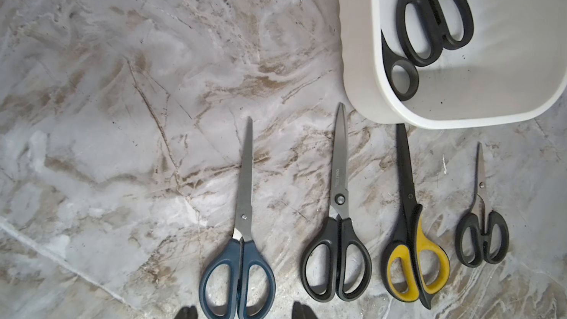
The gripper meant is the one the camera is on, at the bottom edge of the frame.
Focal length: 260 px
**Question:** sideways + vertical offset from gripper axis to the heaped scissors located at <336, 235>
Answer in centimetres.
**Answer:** right: 8.0 centimeters and down: 6.6 centimeters

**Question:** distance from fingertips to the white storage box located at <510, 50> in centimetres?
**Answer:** about 30.5 centimeters

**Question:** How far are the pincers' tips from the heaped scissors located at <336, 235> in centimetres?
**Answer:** about 15.9 centimeters

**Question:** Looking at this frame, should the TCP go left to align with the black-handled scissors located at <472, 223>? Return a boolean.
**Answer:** false

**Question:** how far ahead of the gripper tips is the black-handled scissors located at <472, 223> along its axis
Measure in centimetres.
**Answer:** about 14.6 centimeters

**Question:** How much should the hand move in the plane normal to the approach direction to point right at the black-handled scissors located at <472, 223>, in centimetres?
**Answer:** right: 22.5 centimeters and down: 7.2 centimeters

